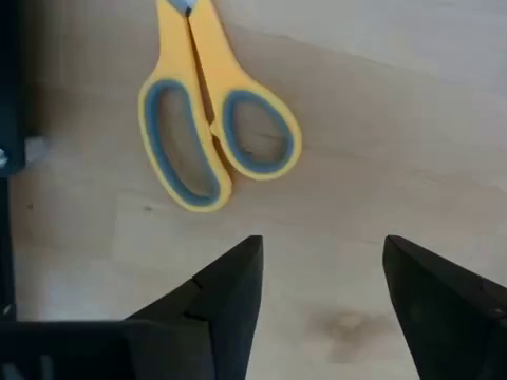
Question: Compute the x-y correction (gripper frame, no approach) needed to point the gripper at the scissors @ column 195, row 52. Answer in inches.
Answer: 2.1 to the left, 2.5 up

Question: How far in the gripper's pointing direction does the scissors @ column 195, row 52 lie beyond the fingertips? Answer in inches. Number only.
Answer: 2.9

